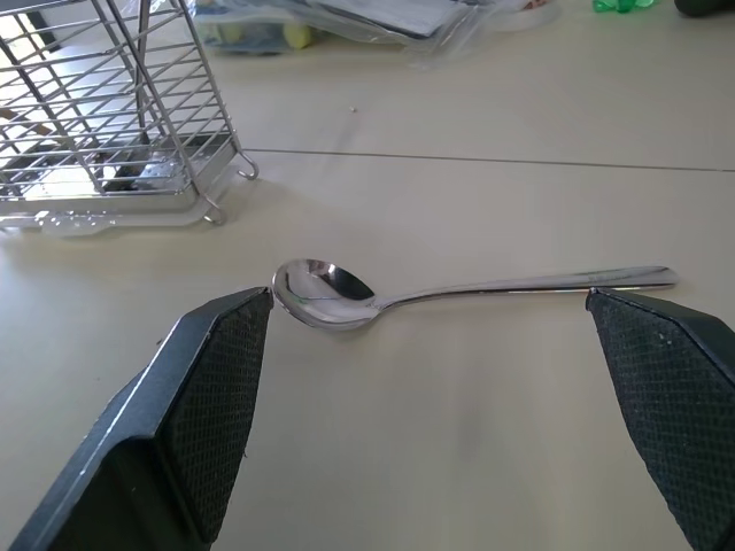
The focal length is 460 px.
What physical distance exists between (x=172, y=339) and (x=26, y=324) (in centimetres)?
23.5

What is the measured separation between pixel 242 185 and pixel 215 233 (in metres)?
0.054

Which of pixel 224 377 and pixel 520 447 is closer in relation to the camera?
pixel 224 377

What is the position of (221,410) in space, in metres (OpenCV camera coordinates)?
(-0.022, 0.021, 0.072)

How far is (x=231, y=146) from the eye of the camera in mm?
323

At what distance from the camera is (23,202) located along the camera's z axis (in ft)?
1.078

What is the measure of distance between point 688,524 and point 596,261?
14.5cm

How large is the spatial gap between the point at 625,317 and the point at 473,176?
0.634ft

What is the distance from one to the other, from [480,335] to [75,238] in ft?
0.917

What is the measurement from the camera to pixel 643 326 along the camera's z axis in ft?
0.269

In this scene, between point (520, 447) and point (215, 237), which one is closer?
point (520, 447)

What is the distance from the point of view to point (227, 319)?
7.8cm

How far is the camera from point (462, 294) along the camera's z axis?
7.74 inches

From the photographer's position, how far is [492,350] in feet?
0.565

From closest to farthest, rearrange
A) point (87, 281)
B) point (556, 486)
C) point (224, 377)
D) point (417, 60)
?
point (224, 377) → point (556, 486) → point (87, 281) → point (417, 60)

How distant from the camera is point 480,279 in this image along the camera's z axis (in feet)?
0.661

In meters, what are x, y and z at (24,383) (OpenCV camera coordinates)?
(-0.160, 0.052, 0.214)

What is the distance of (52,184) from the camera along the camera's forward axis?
0.324 metres

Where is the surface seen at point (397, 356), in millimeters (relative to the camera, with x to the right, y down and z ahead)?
(15, 32, 180)

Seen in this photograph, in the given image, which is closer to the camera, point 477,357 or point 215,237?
point 477,357

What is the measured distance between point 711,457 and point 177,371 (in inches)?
3.07

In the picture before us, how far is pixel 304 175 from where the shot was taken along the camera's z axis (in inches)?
12.12

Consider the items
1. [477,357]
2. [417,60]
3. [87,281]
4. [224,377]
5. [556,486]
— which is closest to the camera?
[224,377]
